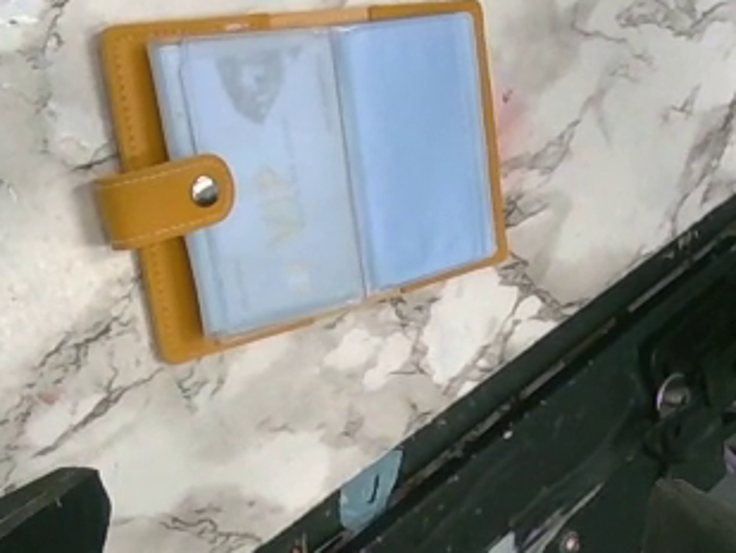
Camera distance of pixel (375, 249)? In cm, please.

34.4

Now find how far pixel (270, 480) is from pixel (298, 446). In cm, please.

1.7

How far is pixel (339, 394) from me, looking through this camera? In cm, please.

35.2

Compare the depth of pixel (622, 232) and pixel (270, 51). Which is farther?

pixel (622, 232)

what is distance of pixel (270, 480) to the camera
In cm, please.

33.6

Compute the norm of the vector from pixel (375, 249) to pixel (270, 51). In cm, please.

7.8

